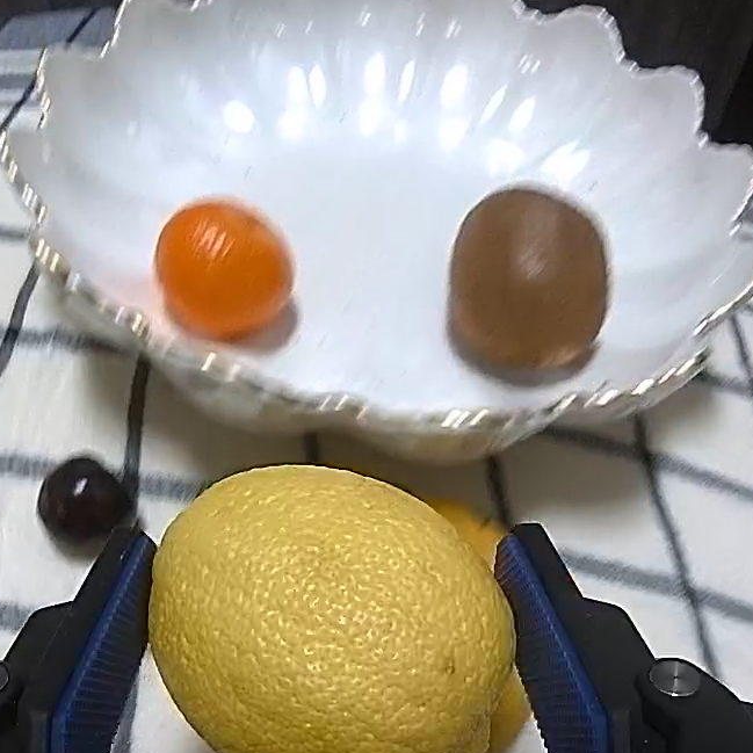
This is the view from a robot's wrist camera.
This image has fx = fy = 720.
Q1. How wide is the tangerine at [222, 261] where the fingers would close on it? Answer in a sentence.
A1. It's about 4.4 cm across.

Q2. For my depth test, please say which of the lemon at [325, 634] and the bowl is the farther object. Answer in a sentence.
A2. The bowl is more distant.

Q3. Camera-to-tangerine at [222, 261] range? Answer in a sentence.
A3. The tangerine at [222, 261] sits about 22.6 cm away.

